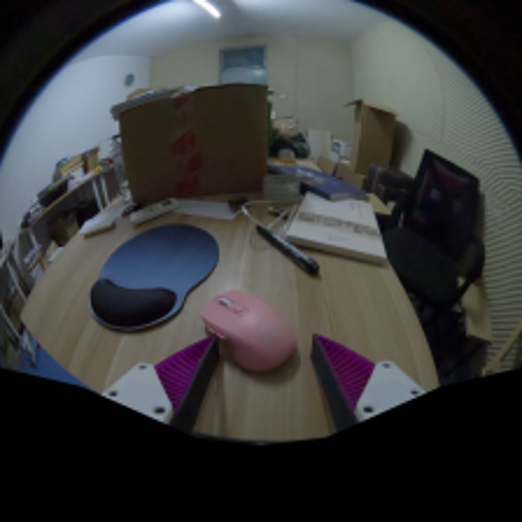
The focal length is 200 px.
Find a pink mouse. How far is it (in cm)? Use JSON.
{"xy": [257, 339], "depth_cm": 16.6}
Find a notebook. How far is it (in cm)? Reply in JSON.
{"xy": [346, 227], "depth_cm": 36.0}
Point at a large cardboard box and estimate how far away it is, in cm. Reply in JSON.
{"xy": [208, 140], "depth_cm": 44.2}
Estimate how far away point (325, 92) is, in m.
2.428
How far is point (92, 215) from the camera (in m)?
1.642
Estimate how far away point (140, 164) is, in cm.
45.1
